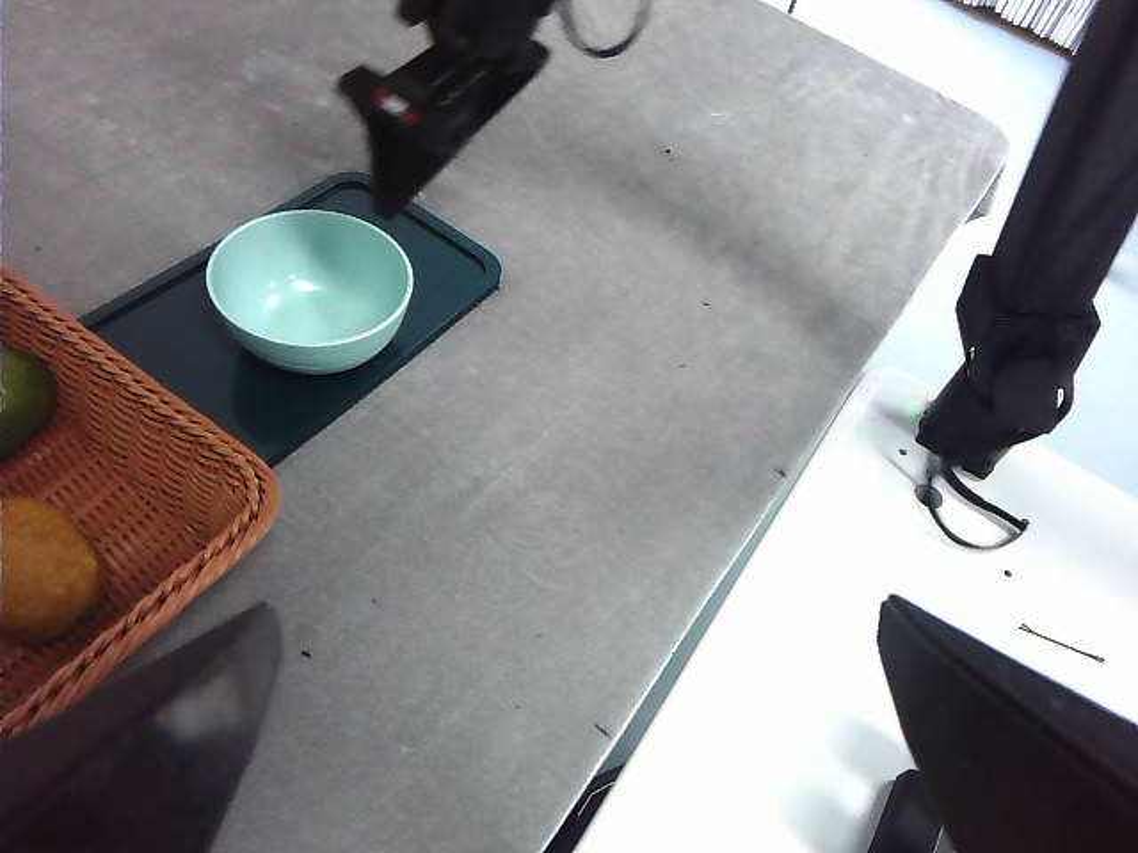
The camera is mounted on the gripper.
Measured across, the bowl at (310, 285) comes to 0.120 meters.
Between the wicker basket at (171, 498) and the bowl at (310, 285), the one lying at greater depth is the bowl.
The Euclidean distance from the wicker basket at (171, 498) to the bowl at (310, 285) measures 0.187 meters.
